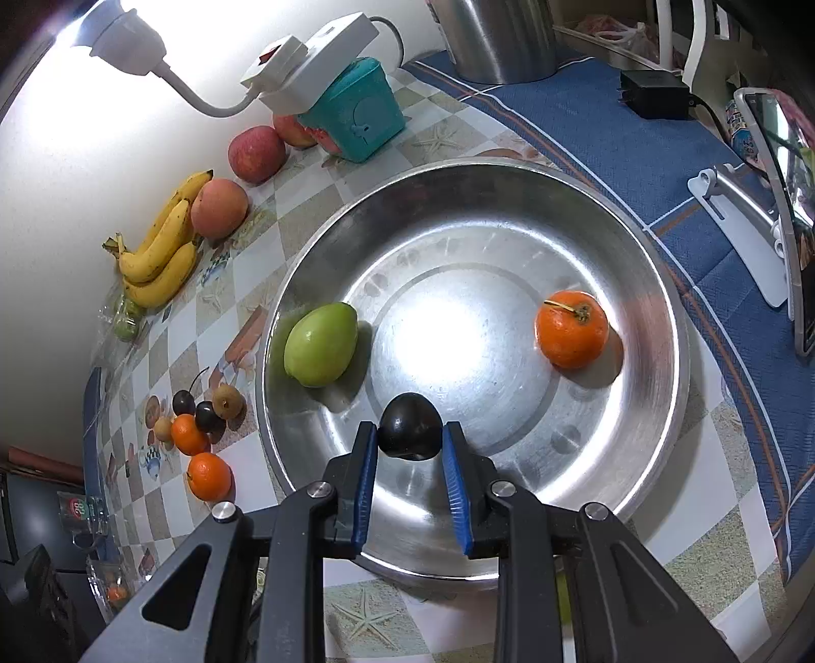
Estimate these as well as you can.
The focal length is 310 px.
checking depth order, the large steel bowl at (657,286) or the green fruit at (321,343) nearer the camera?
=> the large steel bowl
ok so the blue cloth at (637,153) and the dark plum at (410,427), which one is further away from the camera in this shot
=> the blue cloth
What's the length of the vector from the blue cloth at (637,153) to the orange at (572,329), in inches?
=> approx. 7.3 in
